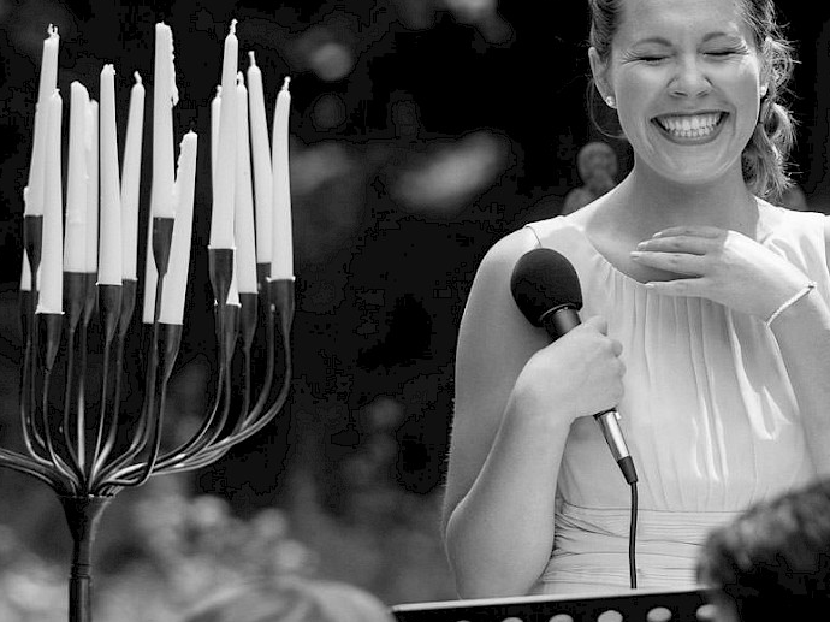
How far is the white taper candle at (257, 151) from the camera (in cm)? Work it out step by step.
Opposite edges: (253, 54), (264, 276)
Real size ≈ 27.2 cm
Size in the image = sqrt((264 - 253)^2 + (276 - 54)^2) = 222 px
Focal length ≈ 4390 px
Distance from the camera = focal length * real size / size in the image = 4390 * 27.2 / 222 = 537.9 cm
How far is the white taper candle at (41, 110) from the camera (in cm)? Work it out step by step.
Opposite edges: (53, 26), (32, 215)
Real size ≈ 22.1 cm
Size in the image = sqrt((53 - 32)^2 + (215 - 26)^2) = 190 px
Distance from the camera = focal length * real size / size in the image = 4390 * 22.1 / 190 = 510.6 cm
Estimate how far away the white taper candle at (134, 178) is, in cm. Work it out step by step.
Opposite edges: (136, 74), (127, 282)
Real size ≈ 24.7 cm
Size in the image = sqrt((136 - 127)^2 + (282 - 74)^2) = 208 px
Distance from the camera = focal length * real size / size in the image = 4390 * 24.7 / 208 = 521.3 cm
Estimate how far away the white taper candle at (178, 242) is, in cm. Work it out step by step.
Opposite edges: (192, 132), (170, 325)
Real size ≈ 23.0 cm
Size in the image = sqrt((192 - 170)^2 + (325 - 132)^2) = 194 px
Distance from the camera = focal length * real size / size in the image = 4390 * 23.0 / 194 = 520.5 cm
